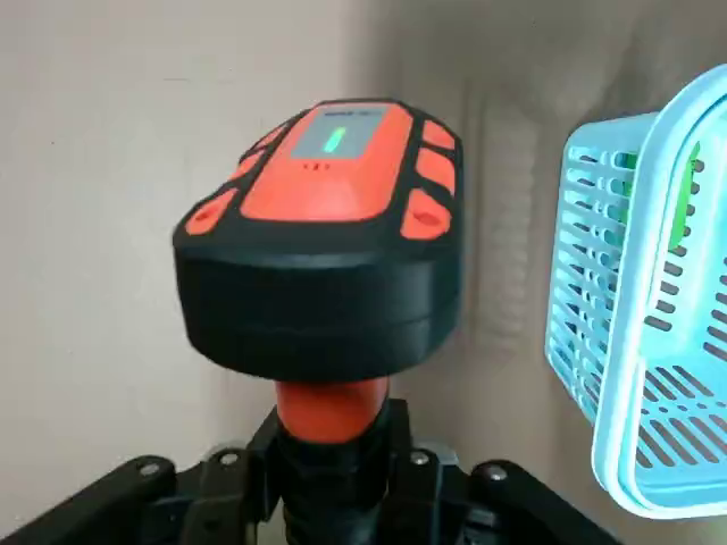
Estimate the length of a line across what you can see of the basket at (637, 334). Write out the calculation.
Physical size ~ 29.3 cm
Edges: (636, 116), (636, 513)
Size in the image = 513 - 116 = 397 px
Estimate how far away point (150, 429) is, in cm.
48.7
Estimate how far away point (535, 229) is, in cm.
44.1
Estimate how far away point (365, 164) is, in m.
0.105
